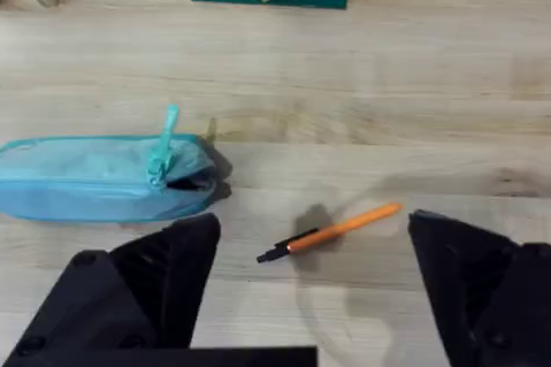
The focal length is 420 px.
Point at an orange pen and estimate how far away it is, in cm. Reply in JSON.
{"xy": [307, 239], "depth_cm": 39.7}
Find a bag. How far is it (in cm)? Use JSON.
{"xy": [102, 177], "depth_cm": 33.8}
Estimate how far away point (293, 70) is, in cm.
41.9
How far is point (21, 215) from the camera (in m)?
0.40
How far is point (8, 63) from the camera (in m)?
0.45
